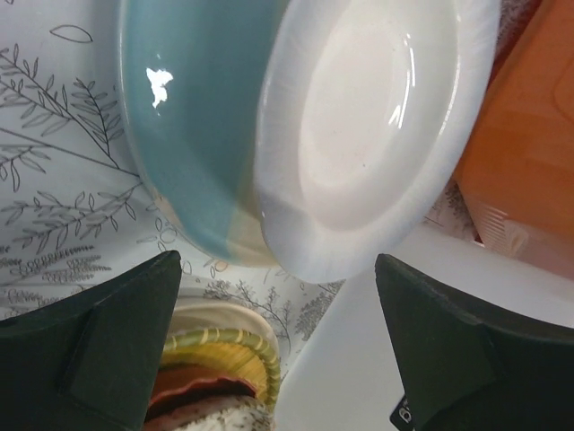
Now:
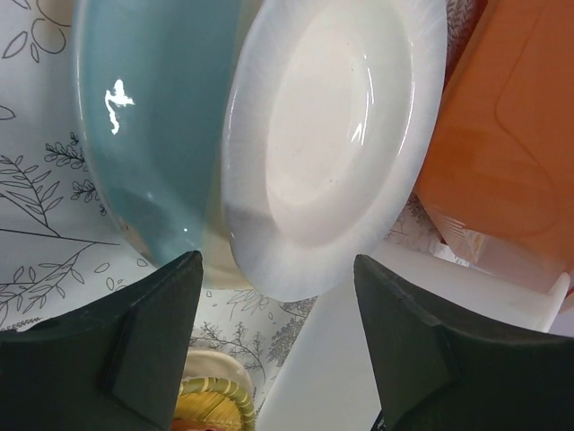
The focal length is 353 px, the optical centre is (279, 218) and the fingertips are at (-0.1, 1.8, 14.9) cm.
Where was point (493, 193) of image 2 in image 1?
[542, 181]
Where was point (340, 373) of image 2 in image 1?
[367, 351]
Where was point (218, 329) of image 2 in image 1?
[251, 290]
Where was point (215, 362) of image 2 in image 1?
[248, 320]
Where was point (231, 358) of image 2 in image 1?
[263, 319]
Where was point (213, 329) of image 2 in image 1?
[247, 290]
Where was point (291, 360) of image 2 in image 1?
[316, 337]
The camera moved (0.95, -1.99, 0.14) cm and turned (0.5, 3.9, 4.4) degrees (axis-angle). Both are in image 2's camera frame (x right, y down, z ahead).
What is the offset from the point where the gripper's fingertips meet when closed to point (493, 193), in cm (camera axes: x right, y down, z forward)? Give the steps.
Same point in image 1: (542, 181)
Lens distortion: small
With the camera's turn undone = (542, 181) rotated by (-0.5, -3.9, -4.4) degrees = (503, 168)
Disparity in y = 168 − 193 = -25 px
Pixels from centre = 168 − 218 = -50 px
Depth = (focal length × move down − pixels from centre × move ahead) ÷ disparity = (353 × (-1.99) − (-50) × 0.14) ÷ (-25) = (-702.47 − (-7)) ÷ (-25) = -695.47 ÷ (-25) = 27.8 cm
Right of the camera ≈ 17.0 cm
Down from the camera ≈ -2.0 cm
From the fingertips = (right, down, depth) − fingertips = (17.0, -2.0, 27.8) − (-0.1, 1.8, 14.9) = (17.1, -3.8, 12.9) cm
Between the fingers? no
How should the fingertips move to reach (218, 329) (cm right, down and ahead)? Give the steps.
Same point in image 1: (251, 290)
Lens distortion: small
With the camera's turn undone = (251, 290) rotated by (-0.5, -3.9, -4.4) degrees = (232, 297)
Disparity in y = 297 − 329 = -32 px
Pixels from centre = 297 − 218 = 79 px
Depth = (focal length × move down − pixels from centre × move ahead) ÷ disparity = (353 × (-1.99) − 79 × 0.14) ÷ (-32) = (-702.47 − 11.06) ÷ (-32) = -713.53 ÷ (-32) = 22.3 cm
Right of the camera = (x − centre x) × depth ÷ focal length = (218 − 279) × 22.3 ÷ 353 = -3.9 cm
Down from the camera = (y − centre y) × depth ÷ focal length = (329 − 218) × 22.3 ÷ 353 = 7.0 cm
From the fingertips = (right, down, depth) − fingertips = (-3.9, 7.0, 22.3) − (-0.1, 1.8, 14.9) = (-3.8, 5.2, 7.4) cm
Between the fingers? no
